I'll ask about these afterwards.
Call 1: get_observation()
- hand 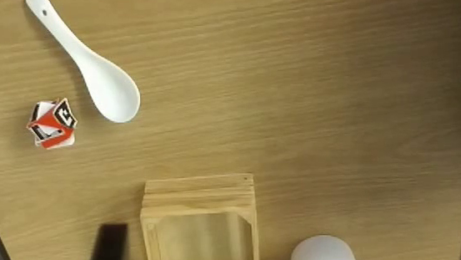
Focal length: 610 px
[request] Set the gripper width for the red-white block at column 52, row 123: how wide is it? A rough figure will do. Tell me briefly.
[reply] Close to 2 in.
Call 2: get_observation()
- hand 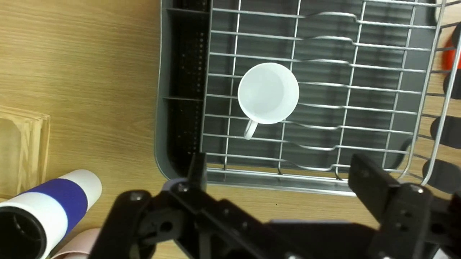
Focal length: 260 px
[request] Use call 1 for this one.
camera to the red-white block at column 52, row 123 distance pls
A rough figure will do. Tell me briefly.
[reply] Somewhere near 22 in.
